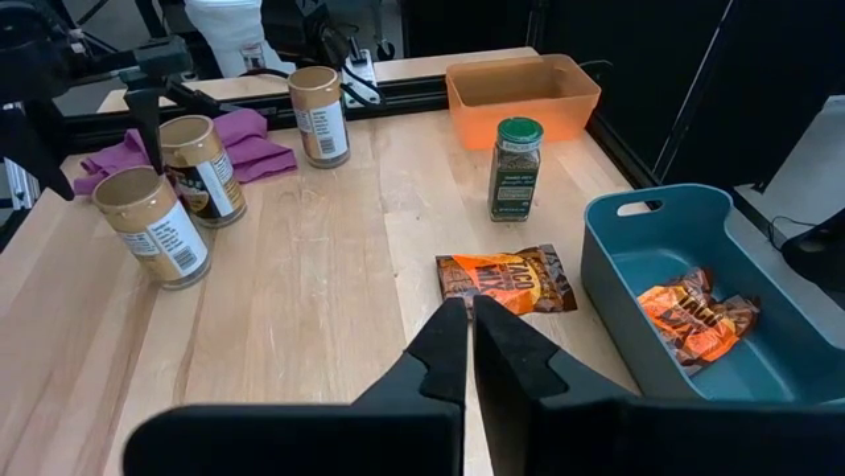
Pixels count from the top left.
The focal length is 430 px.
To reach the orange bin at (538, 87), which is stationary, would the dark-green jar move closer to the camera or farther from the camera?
farther
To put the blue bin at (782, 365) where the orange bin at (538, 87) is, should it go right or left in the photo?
left
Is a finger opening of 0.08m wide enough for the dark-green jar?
yes
